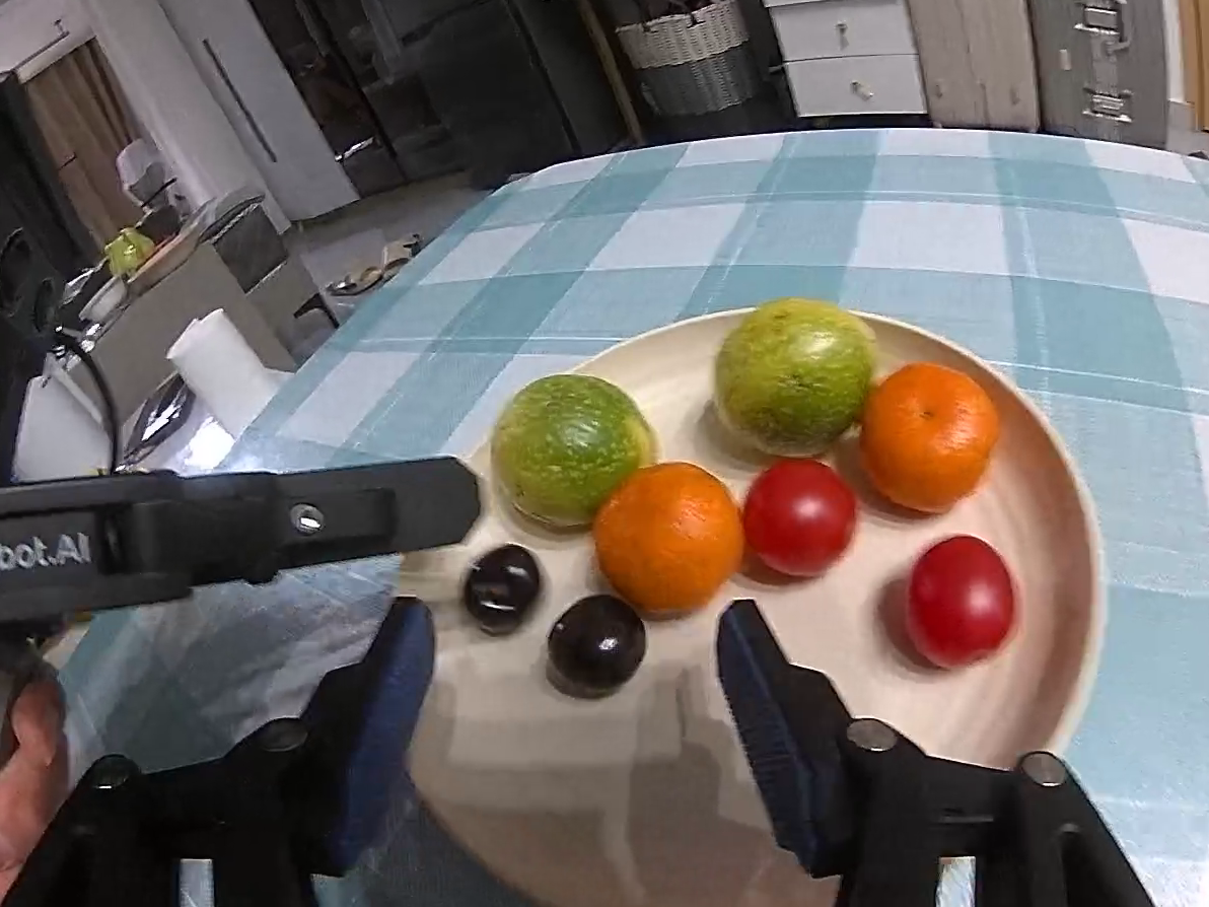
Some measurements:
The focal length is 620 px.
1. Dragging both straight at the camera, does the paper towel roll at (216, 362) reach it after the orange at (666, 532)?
yes
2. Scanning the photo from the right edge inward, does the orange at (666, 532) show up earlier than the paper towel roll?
yes
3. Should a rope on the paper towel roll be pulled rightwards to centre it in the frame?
yes
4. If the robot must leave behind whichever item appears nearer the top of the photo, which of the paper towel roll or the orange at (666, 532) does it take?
the orange
